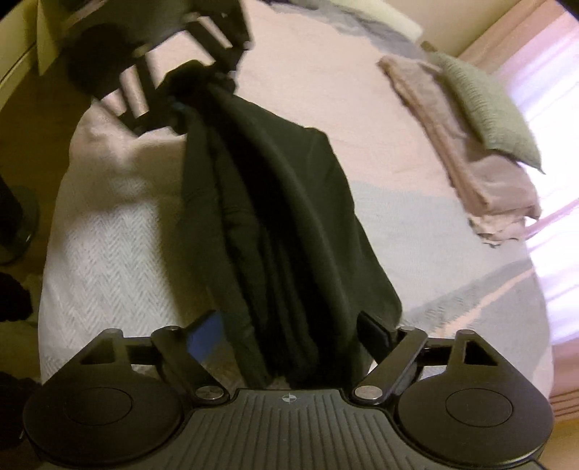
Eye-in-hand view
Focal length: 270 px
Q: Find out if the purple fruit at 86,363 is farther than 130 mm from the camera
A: This image doesn't seem to have a purple fruit in it.
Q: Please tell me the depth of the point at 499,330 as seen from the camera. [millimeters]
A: 433 mm
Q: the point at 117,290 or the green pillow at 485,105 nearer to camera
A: the point at 117,290
